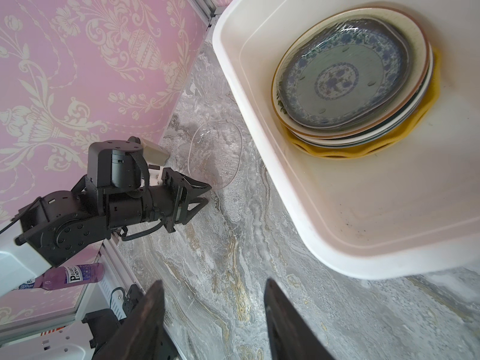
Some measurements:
- In the image, does the small blue patterned plate at pixel [346, 71] appear to the left of the gripper? Answer yes or no.
- no
- Gripper to the right of the yellow scalloped plate at pixel [394, 136]? Answer yes or no.
- no
- Relative to the photo, should the white plastic bin at pixel [395, 213] be pushed down or up so it arrives at the small blue patterned plate at pixel [346, 71]?
- up
- Along the horizontal axis, is the white plastic bin at pixel [395, 213] left of the end effector? Answer yes or no.
- no
- To get the small blue patterned plate at pixel [346, 71] to the yellow scalloped plate at pixel [394, 136], which way does it have to go in the frame: down or up?
- down
